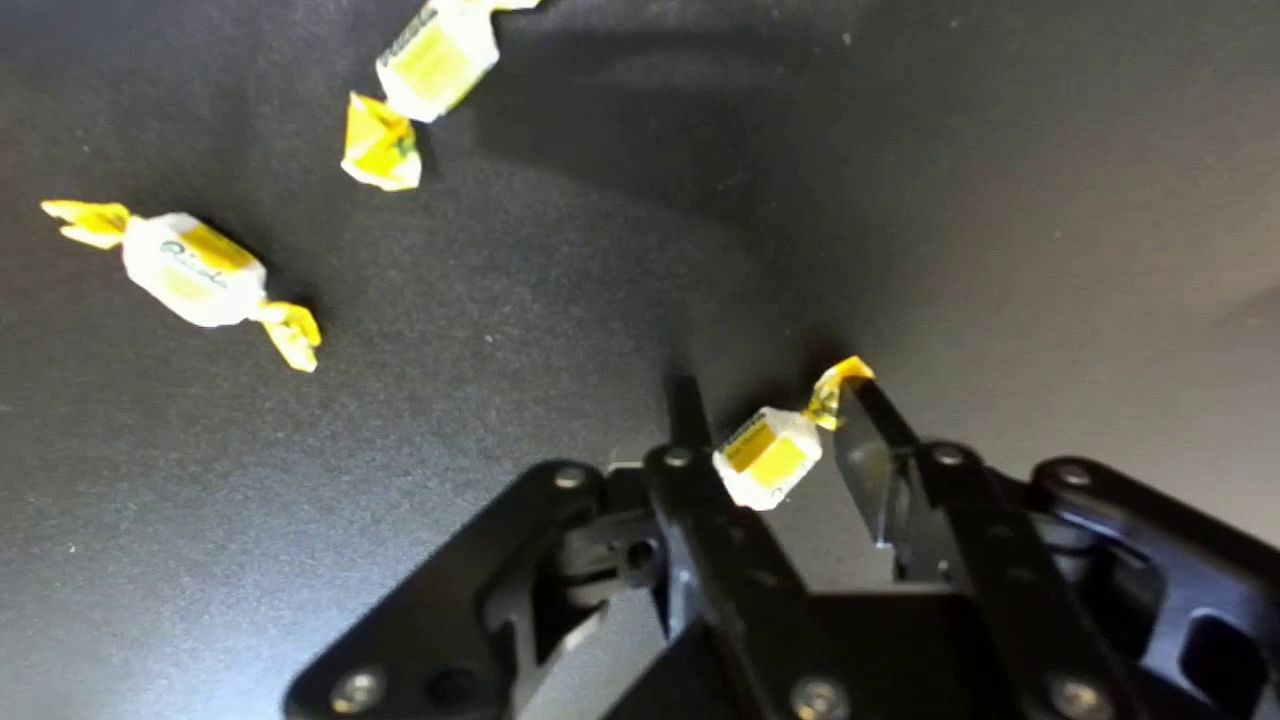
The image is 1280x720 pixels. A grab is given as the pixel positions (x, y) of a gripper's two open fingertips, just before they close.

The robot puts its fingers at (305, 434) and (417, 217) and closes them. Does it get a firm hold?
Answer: No

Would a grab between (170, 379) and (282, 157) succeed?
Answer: Yes

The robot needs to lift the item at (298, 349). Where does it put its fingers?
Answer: [[172, 331], [256, 204]]

